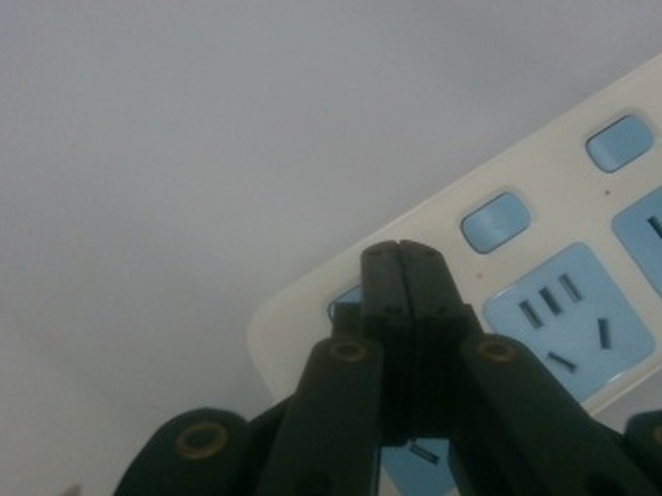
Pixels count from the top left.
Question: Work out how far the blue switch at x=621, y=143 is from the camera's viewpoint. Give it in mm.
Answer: 125

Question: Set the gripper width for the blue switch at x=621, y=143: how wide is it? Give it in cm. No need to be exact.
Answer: 1

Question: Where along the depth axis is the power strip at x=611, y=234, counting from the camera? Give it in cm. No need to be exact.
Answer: 12

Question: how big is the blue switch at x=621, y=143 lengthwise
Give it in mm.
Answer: 18

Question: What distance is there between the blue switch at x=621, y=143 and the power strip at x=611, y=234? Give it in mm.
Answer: 26

